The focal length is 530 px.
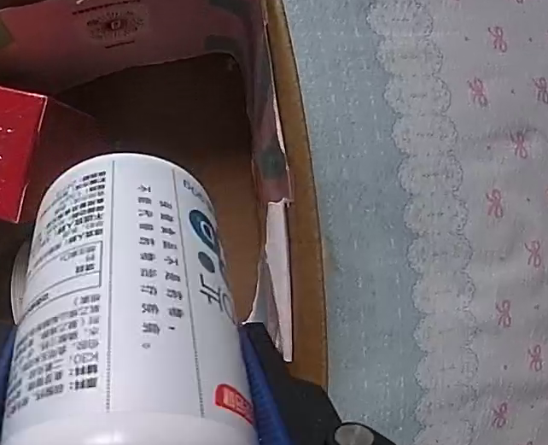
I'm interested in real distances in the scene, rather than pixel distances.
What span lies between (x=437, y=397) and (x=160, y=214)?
0.732 feet

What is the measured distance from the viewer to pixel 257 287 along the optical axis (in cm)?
25.3

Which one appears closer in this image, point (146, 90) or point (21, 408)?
point (21, 408)

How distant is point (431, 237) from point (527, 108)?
0.10 meters

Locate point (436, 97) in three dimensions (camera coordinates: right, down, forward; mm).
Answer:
(91, -65, 270)

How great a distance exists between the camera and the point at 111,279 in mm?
92

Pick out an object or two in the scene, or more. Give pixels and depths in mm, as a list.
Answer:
- white pill bottle (131, 347): 82 mm

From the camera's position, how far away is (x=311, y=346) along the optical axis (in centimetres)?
16.8

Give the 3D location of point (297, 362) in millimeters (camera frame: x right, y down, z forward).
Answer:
(9, 47, 173)

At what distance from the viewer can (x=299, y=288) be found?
17.0 centimetres

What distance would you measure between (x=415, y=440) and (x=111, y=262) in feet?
0.78

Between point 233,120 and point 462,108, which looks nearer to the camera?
point 233,120

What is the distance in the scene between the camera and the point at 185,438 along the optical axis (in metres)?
0.08

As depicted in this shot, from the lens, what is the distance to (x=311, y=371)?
6.63 inches

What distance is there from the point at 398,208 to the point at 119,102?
151 mm

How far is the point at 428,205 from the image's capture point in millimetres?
272

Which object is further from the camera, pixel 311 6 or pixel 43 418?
pixel 311 6

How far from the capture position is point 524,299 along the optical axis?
27.9 centimetres
